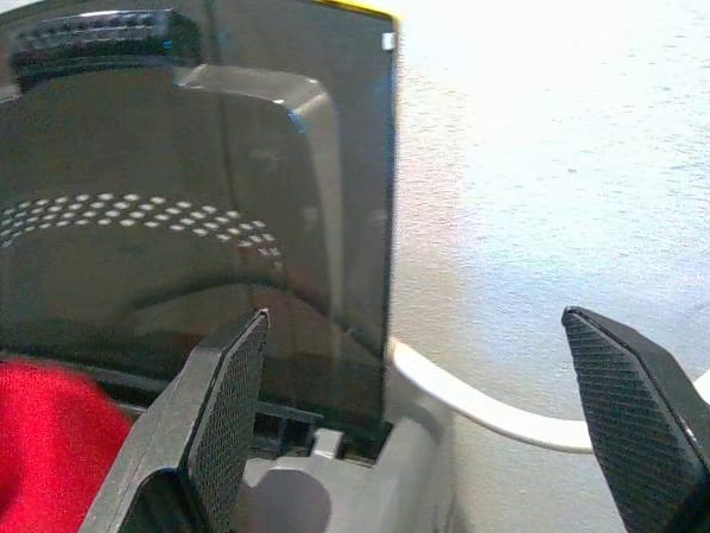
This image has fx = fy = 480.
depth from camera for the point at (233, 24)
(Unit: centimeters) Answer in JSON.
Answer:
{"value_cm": 28.4}
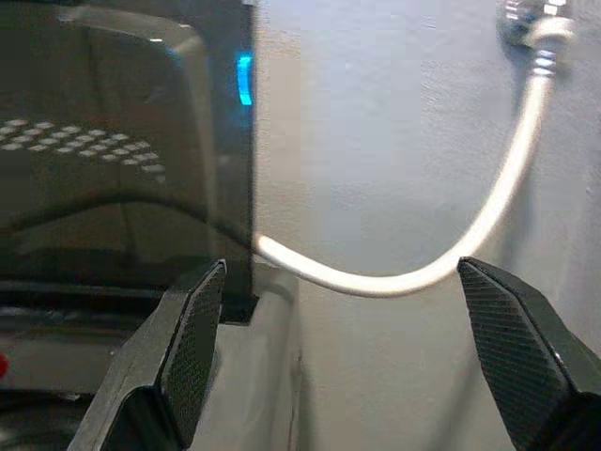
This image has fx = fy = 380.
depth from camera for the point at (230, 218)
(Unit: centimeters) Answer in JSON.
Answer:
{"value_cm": 30.1}
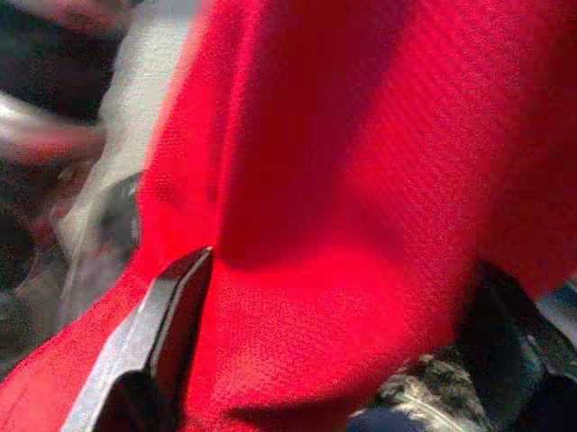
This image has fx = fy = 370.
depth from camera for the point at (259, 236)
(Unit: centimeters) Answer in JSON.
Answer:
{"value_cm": 9.2}
